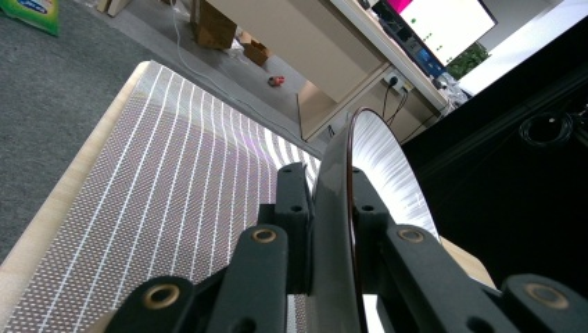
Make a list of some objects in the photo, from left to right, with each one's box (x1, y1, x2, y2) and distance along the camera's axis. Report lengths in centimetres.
cardboard box: [190, 0, 237, 50]; 167.8 cm
cardboard box: [244, 40, 272, 67]; 206.7 cm
small red object: [268, 76, 286, 87]; 205.8 cm
computer monitor: [381, 0, 496, 67]; 173.6 cm
power socket: [383, 69, 413, 93]; 160.0 cm

